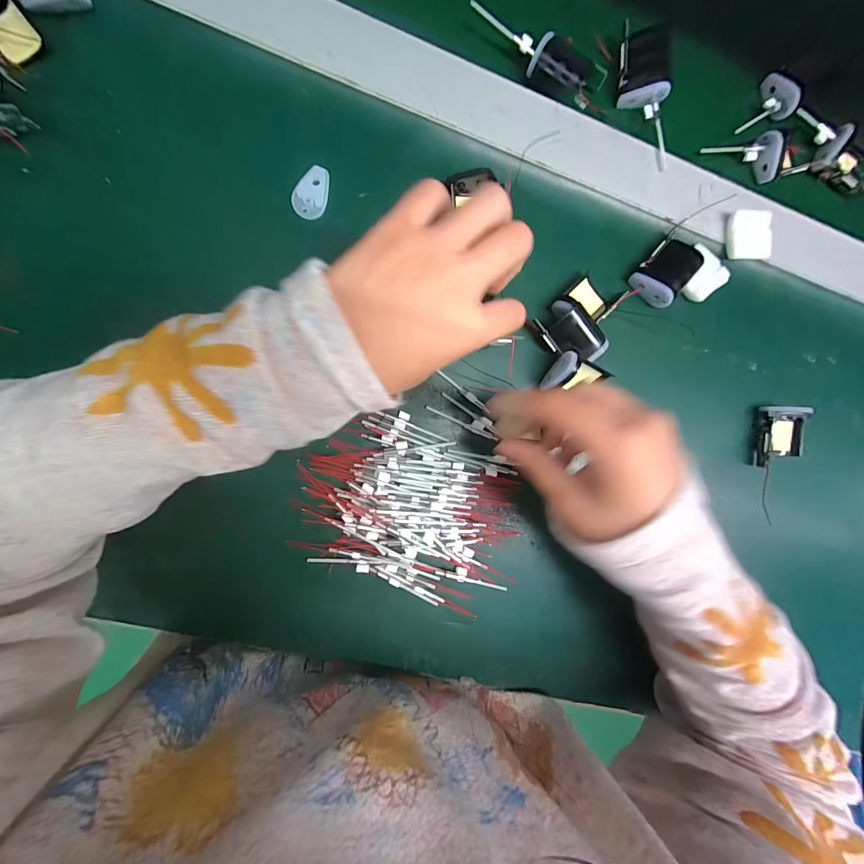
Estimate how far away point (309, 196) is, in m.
0.249
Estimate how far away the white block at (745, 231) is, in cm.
29.4
